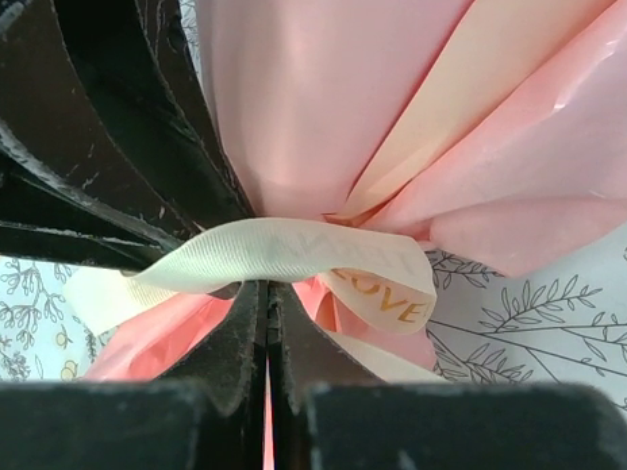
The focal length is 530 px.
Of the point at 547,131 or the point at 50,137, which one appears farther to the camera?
the point at 547,131

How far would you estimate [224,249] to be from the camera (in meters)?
0.139

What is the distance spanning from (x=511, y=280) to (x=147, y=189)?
14.7cm

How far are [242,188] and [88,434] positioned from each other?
13.0cm

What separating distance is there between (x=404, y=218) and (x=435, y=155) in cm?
2.1

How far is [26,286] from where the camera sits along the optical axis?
0.297 meters

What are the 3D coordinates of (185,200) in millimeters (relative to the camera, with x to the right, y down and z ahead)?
(-37, -10, 149)

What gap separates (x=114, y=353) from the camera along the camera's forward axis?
0.609ft

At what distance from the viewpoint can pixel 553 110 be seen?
0.398 feet

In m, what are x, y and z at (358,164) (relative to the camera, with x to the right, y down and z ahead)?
(0.012, -0.019, 0.145)

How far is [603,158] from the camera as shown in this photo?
5.04 inches

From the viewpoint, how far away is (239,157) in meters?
0.152

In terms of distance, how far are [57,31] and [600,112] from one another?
0.370ft

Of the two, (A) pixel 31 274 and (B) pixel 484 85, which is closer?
(B) pixel 484 85

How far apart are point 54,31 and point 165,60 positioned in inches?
1.66

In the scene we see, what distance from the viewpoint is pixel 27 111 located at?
0.085 m

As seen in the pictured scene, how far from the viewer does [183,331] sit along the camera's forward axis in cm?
17.7

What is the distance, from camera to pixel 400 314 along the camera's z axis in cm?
15.6

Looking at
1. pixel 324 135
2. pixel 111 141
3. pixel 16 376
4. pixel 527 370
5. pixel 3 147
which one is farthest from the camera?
pixel 16 376

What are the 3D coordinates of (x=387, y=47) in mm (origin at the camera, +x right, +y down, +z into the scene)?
(16, -41, 118)

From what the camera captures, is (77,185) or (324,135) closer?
(77,185)

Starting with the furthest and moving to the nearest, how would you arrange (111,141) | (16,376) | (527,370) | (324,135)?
1. (16,376)
2. (527,370)
3. (324,135)
4. (111,141)

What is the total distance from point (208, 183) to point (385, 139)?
51 millimetres
